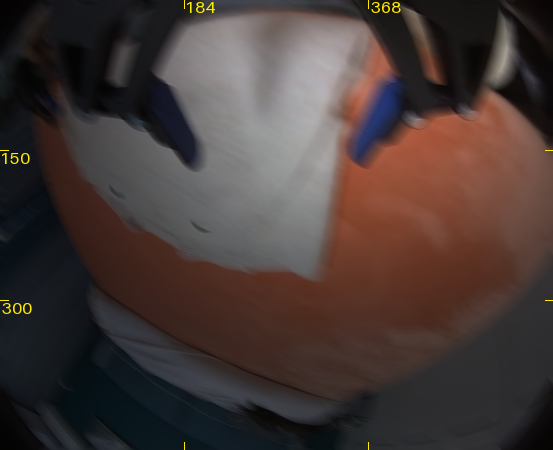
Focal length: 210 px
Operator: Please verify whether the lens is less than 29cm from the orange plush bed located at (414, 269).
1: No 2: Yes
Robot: 2
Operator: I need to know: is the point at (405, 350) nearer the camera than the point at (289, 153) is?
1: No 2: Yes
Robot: 1
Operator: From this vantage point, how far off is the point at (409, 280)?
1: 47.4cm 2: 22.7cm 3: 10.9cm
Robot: 2
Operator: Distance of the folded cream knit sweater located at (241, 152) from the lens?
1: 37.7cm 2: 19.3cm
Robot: 2
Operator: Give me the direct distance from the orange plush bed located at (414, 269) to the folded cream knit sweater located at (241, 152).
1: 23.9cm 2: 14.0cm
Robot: 1
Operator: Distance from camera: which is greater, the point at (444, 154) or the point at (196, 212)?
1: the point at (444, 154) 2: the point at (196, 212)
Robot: 2
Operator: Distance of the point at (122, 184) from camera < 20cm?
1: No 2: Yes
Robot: 1
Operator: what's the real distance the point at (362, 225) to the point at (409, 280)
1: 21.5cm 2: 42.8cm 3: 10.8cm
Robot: 3
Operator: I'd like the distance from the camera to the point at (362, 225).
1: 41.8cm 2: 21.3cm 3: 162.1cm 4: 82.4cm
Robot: 2
